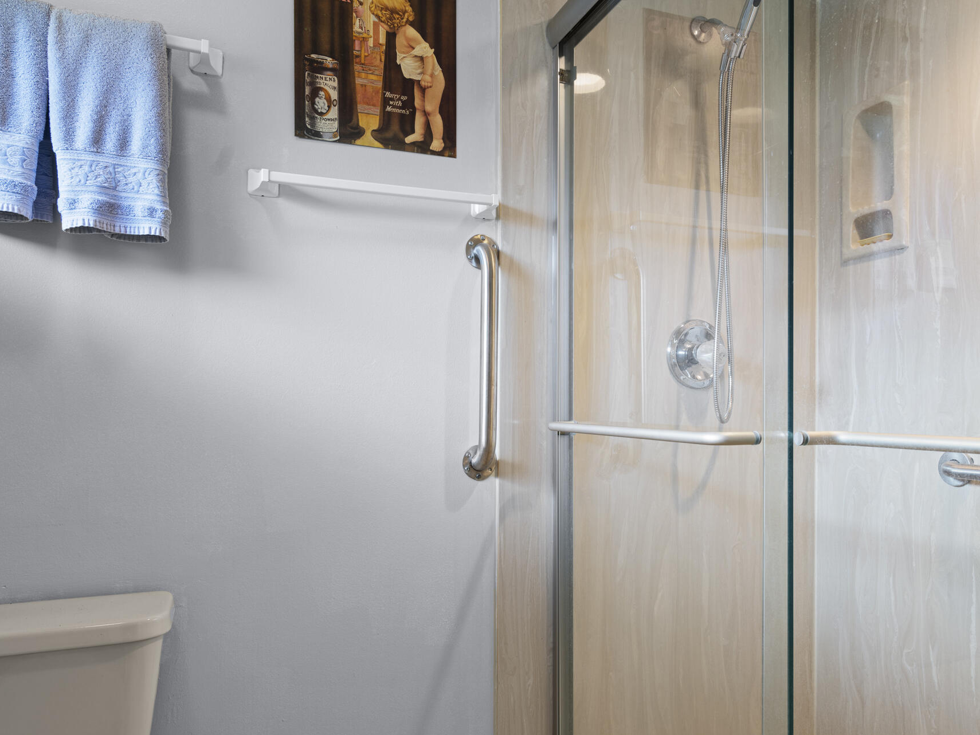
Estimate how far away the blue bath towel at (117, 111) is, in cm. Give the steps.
Endpoints: (108, 17), (111, 238)
Actual size ≈ 37.9 cm
Apparent size = sqrt((111 - 108)^2 + (238 - 17)^2) = 221 px
Focal length ≈ 720 px
Distance from the camera = focal length * actual size / apparent size = 720 * 37.9 / 221 = 123.5 cm
